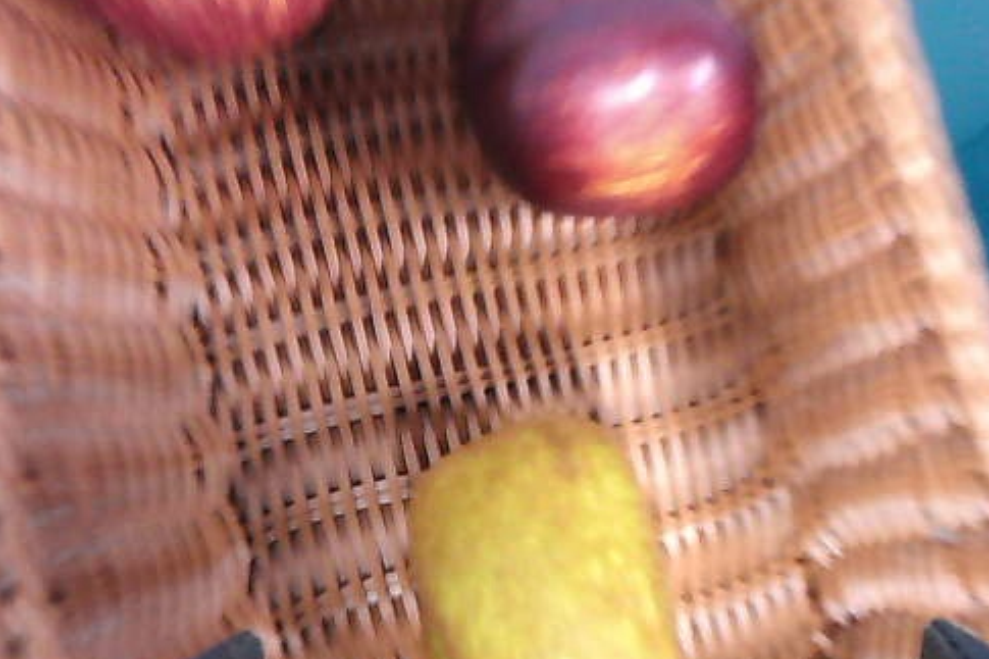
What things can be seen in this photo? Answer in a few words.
Wicker basket, two reddish round fruits, yellow-green fruit, dark gripper tips
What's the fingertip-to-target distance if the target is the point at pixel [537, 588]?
5 centimetres.
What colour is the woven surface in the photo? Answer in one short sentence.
The woven surface is light brown.
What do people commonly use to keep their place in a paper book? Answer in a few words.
A bookmark
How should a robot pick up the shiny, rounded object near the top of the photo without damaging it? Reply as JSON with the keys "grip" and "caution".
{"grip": "close gently around its opposite sides", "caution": "avoid squeezing hard, as it could bruise or slip"}
